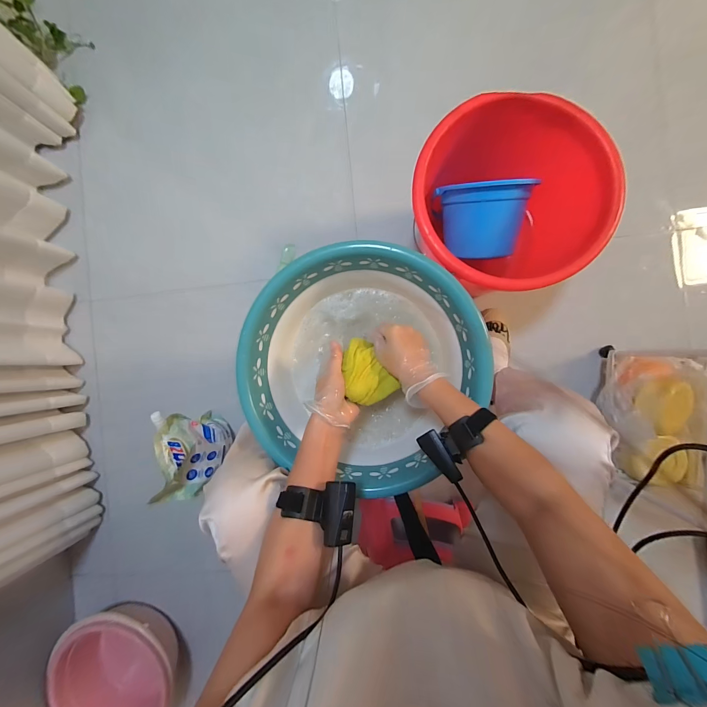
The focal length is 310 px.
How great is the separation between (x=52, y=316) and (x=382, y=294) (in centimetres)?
95.9

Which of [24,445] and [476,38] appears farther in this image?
[476,38]

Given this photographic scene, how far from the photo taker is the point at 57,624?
863 millimetres

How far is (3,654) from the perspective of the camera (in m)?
0.762

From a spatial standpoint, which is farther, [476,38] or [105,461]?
[476,38]

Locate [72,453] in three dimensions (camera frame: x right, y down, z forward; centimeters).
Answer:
(-78.3, 27.9, 87.0)

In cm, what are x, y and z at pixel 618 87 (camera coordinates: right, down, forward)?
(86.9, -87.0, 102.3)

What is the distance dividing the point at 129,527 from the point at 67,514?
179 mm

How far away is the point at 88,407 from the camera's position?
92.6 centimetres

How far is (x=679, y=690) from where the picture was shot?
146mm

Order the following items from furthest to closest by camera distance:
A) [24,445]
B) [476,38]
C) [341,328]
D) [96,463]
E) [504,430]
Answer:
1. [476,38]
2. [96,463]
3. [24,445]
4. [341,328]
5. [504,430]

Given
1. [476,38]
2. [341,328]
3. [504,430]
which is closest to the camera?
[504,430]

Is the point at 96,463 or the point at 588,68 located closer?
the point at 96,463

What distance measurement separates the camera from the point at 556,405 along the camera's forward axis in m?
0.380

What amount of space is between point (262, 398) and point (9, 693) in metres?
1.067

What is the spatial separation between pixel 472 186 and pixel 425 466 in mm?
551

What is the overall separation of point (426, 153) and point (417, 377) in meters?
0.401

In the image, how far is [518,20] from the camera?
50.72 inches

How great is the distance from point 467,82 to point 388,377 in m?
1.733

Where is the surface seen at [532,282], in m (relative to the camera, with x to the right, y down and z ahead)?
(0.310, -0.124, 0.543)

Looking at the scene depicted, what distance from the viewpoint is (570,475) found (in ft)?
1.162

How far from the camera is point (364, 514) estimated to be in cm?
82.3

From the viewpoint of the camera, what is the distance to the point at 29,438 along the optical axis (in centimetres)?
79.0
